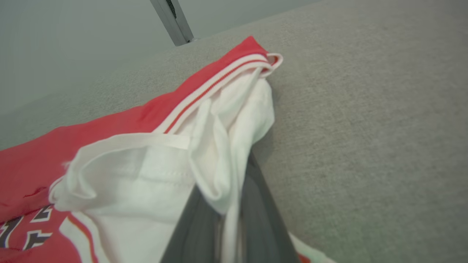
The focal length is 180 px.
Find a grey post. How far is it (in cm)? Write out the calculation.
Position in the image: (172, 18)
Opposite edges: (163, 24), (183, 13)
Apparent span = √((183 - 163)² + (24 - 13)²) = 23 px
Actual span ≈ 6.5 cm
Depth = focal length × actual span / apparent span = 180 × 6.5 / 23 = 50.9 cm
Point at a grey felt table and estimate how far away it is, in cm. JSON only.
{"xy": [365, 110], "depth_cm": 11.4}
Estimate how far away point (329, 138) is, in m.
0.108
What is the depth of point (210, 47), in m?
0.231
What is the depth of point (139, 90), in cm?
20.3
